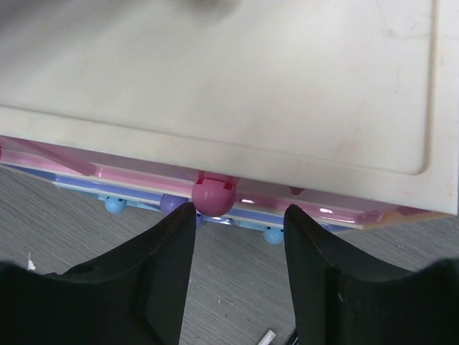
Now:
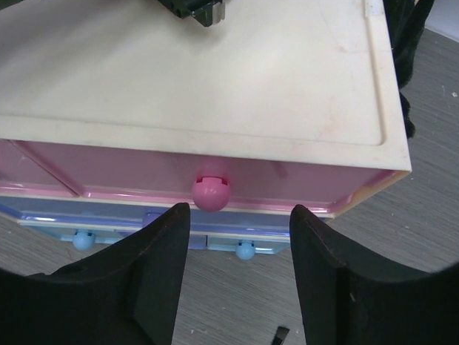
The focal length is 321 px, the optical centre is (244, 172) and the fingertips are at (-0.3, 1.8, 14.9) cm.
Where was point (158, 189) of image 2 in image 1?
[168, 176]
